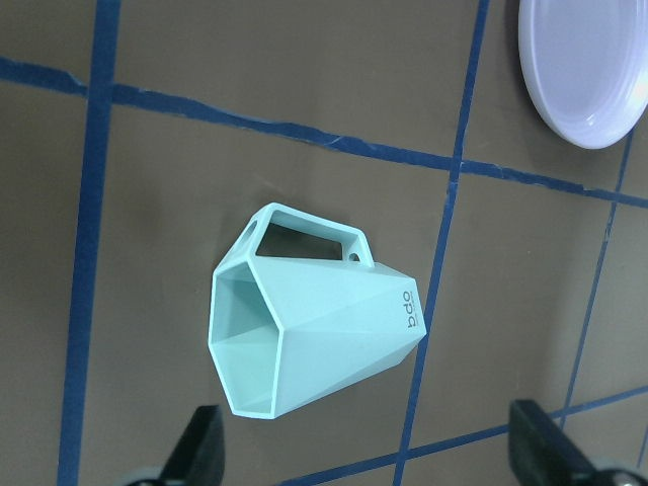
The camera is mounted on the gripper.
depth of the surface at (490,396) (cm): 43.0
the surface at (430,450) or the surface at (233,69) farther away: surface at (430,450)
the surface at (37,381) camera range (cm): 19.6
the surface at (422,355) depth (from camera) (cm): 35.5
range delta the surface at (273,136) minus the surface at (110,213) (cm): 3.9
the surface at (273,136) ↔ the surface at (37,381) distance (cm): 15.3
